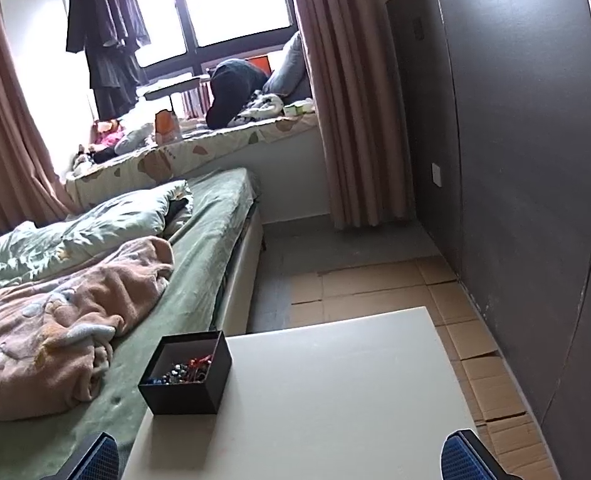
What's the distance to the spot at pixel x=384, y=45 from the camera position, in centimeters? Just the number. 166.3
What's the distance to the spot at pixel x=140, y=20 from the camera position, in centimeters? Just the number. 227.3
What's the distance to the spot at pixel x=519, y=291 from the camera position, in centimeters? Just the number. 91.4
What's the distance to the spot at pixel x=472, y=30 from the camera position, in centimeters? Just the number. 89.4
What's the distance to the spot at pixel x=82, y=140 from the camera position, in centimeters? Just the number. 246.1
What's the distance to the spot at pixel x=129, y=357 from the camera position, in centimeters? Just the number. 63.5
